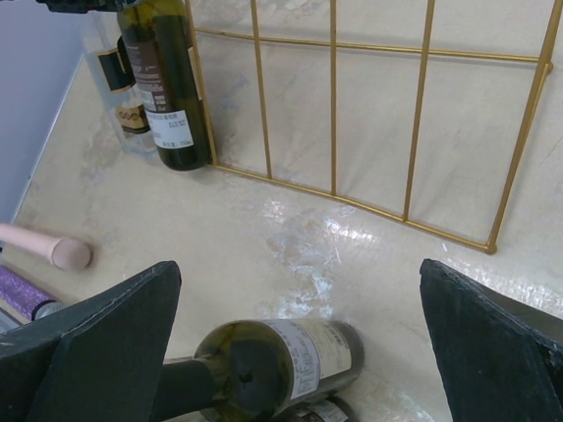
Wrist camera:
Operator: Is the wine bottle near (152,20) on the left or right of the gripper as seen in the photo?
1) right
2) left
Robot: 2) left
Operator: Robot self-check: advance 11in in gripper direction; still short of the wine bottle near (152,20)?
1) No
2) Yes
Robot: 2) Yes
